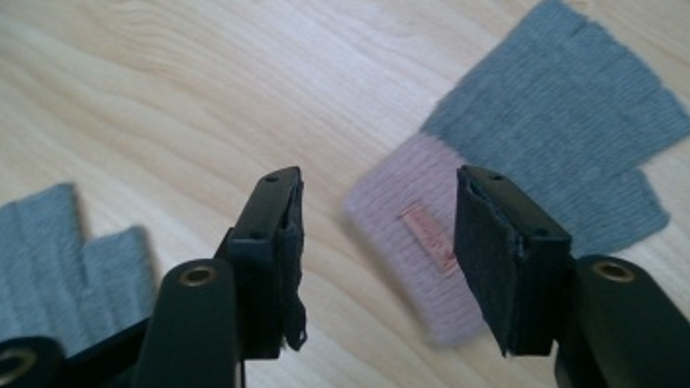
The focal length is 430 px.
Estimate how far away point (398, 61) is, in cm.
21.3
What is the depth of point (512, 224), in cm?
7.5
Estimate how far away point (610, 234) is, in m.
0.180
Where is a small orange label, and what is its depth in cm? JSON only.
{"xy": [422, 224], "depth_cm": 17.5}
